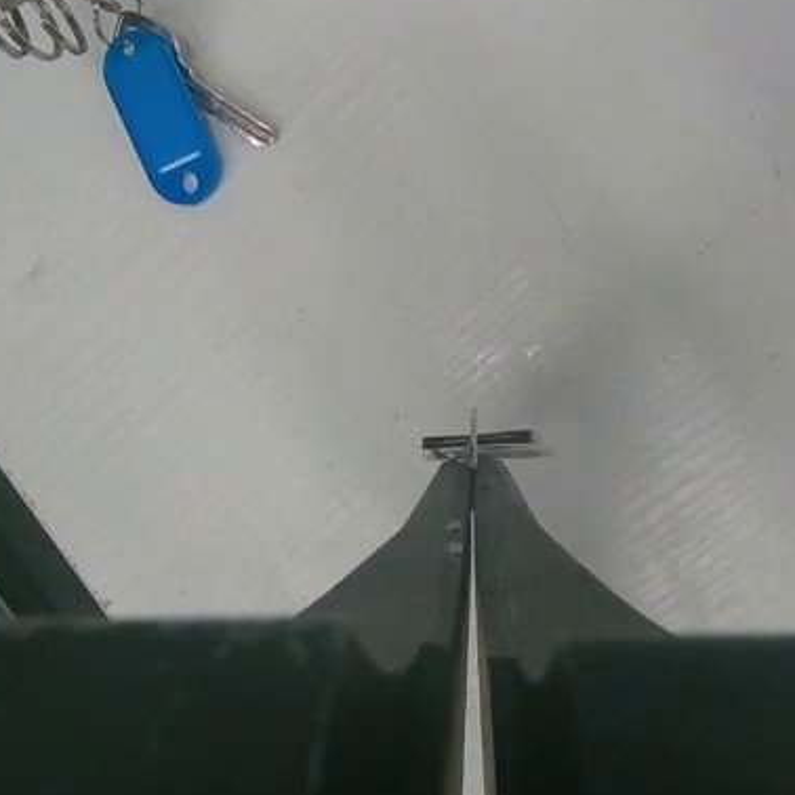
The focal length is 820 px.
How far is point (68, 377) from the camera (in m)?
0.239
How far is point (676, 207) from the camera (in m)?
0.219
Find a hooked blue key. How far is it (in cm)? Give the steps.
Position in the image: (144, 72)
Endpoints: (127, 132), (194, 102)
Apparent span = sqrt((194 - 127)**2 + (132 - 102)**2) = 73 px
Real span ~ 2.0 cm
Distance = focal length * real span / apparent span = 820 * 2.0 / 73 = 22.5 cm
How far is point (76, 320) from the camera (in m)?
0.238
